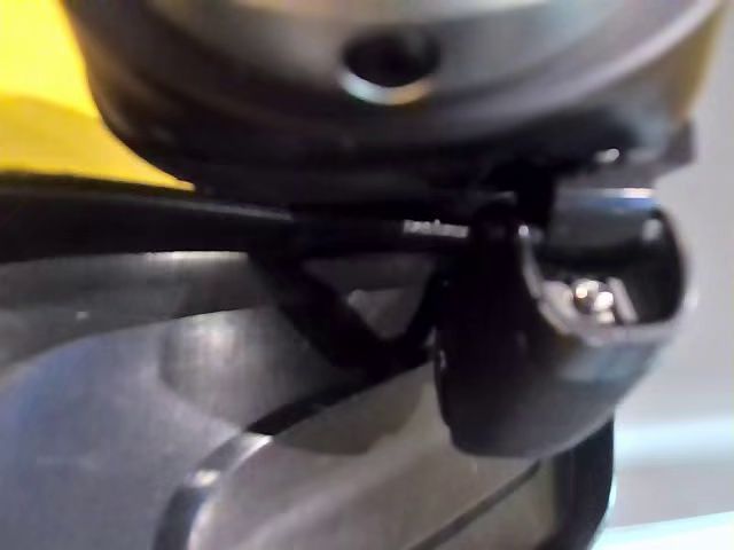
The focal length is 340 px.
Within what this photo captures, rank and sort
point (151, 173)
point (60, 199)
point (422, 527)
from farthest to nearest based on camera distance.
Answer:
point (422, 527) > point (151, 173) > point (60, 199)

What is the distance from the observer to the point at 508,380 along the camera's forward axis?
65mm

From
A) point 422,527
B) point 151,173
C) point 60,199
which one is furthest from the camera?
point 422,527

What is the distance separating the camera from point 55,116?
0.135m

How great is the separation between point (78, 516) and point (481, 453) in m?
0.086

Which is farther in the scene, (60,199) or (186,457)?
(186,457)

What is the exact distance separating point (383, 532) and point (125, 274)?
0.113m

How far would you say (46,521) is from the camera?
0.207ft

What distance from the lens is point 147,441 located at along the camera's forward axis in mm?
72

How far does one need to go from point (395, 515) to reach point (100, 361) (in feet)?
0.336

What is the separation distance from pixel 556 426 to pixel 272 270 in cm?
6.8

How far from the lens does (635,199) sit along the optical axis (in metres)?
0.054

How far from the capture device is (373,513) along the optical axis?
114 mm

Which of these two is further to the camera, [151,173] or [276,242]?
[151,173]

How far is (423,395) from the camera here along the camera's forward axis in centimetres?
10.5

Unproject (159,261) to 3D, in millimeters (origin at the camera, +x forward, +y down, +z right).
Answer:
(66, -6, -43)

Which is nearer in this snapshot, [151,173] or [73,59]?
[151,173]

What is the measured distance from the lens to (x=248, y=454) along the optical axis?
80 mm

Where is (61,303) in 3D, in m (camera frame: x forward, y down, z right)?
(0.061, 0.002, -0.058)

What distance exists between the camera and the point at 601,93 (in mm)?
45

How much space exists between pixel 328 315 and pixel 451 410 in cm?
3.8

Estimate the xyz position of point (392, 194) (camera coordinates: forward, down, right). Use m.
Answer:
(0.060, -0.017, 0.002)

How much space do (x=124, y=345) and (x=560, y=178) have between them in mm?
84
